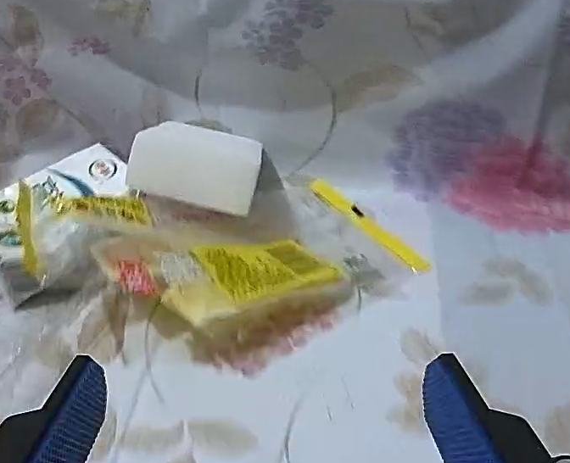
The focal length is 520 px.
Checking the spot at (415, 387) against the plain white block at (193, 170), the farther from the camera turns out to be the plain white block at (193, 170).
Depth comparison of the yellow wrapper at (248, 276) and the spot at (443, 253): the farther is the spot at (443, 253).
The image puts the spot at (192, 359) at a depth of 0.25 metres.
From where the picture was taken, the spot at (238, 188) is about 0.27 metres away.
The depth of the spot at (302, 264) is 0.27 metres.
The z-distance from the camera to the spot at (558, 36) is 0.27 metres.
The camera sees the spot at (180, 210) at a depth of 0.27 metres.
